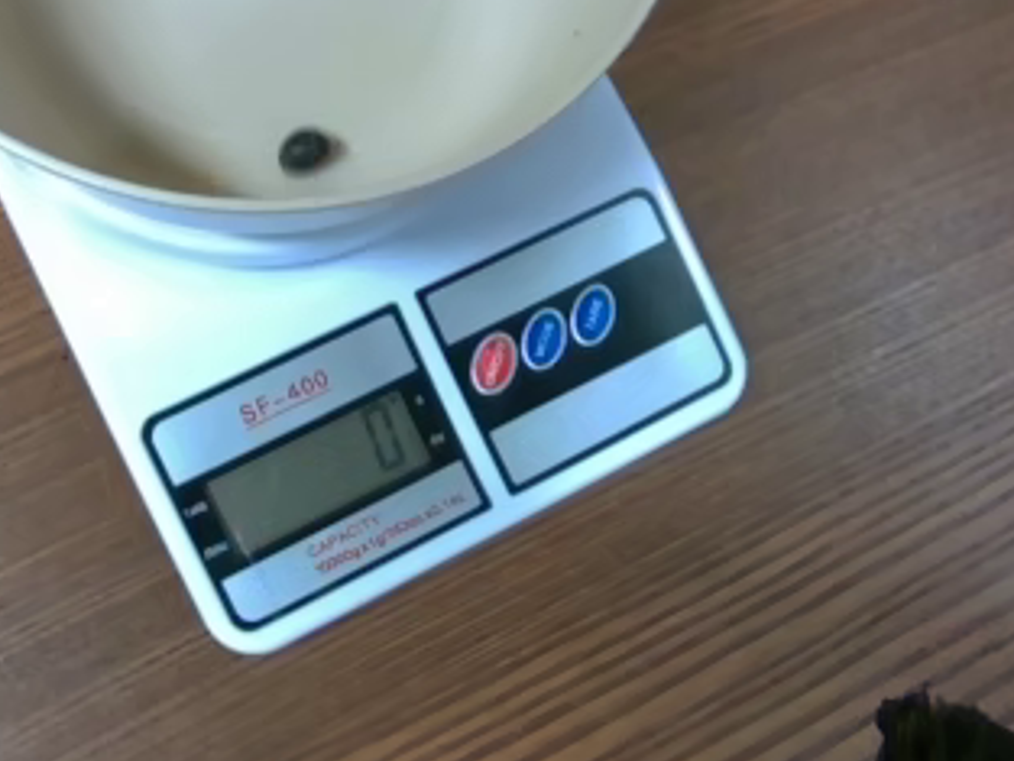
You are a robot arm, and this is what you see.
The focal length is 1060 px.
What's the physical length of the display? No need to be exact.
approx. 2 inches
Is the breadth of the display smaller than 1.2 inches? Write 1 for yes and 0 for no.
1
